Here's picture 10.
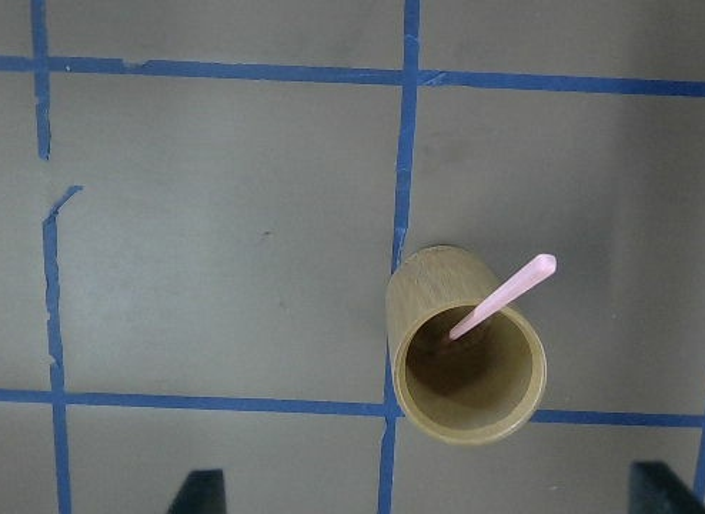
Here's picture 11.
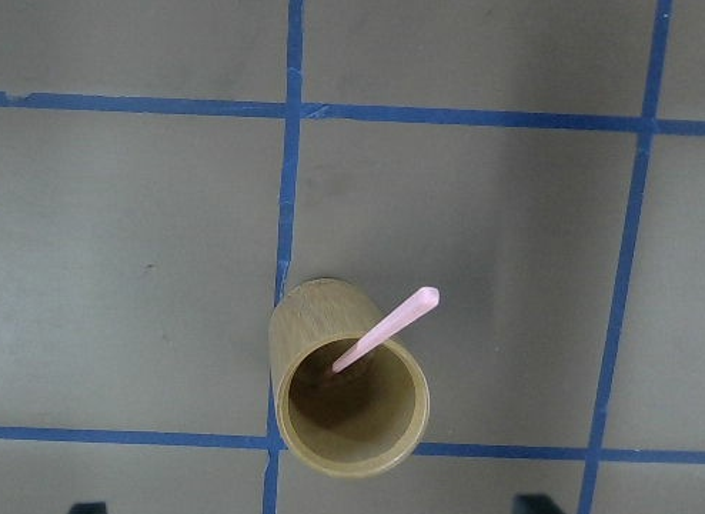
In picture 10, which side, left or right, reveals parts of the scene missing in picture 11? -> left
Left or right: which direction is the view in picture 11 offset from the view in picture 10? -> right
